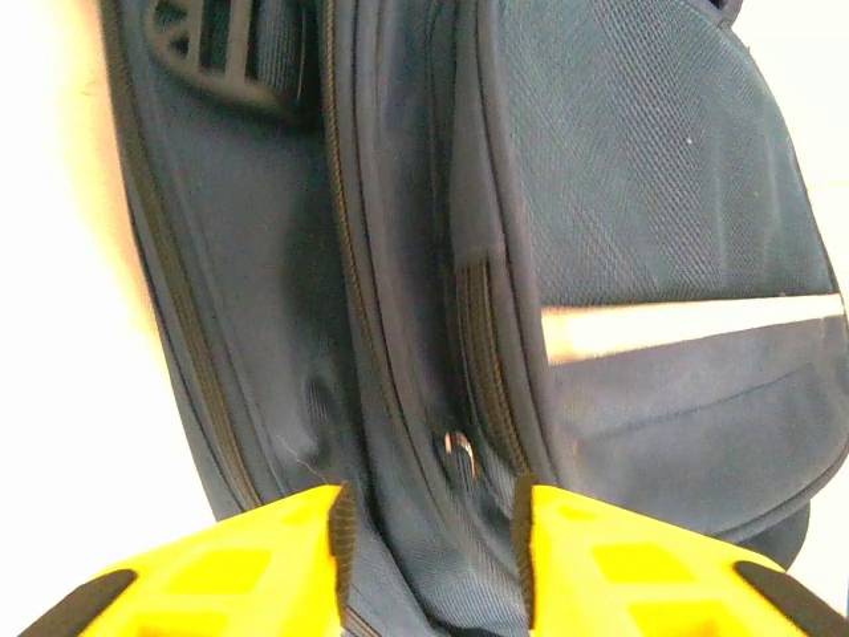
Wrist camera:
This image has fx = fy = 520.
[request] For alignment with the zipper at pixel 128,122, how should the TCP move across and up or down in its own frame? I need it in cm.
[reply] Left 7.0 cm, up 6.1 cm.
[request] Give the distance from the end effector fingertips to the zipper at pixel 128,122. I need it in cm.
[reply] 10.9 cm.
